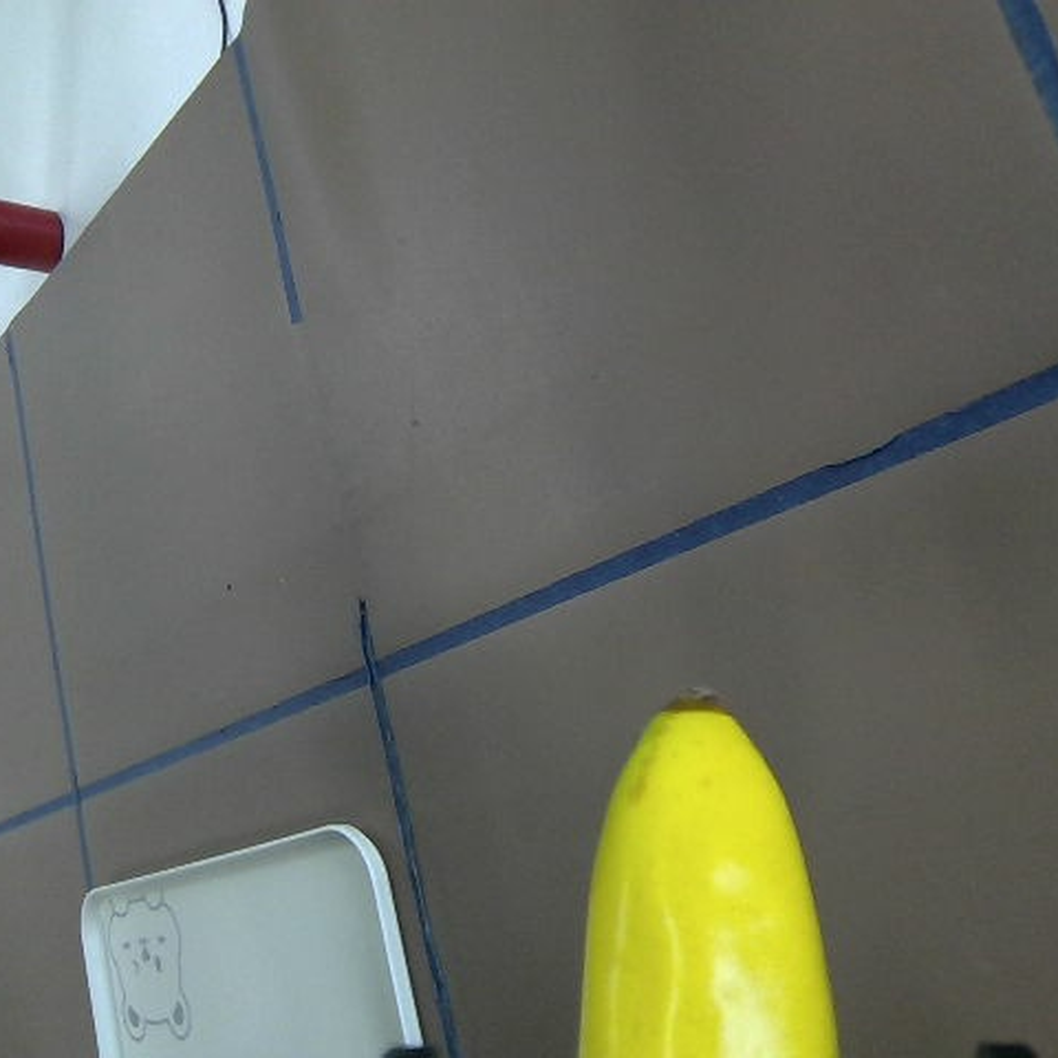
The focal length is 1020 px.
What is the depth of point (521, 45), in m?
0.466
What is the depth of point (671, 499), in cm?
41.4
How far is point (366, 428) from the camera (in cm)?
54.5
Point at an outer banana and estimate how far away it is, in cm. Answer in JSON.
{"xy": [704, 959], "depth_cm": 15.0}
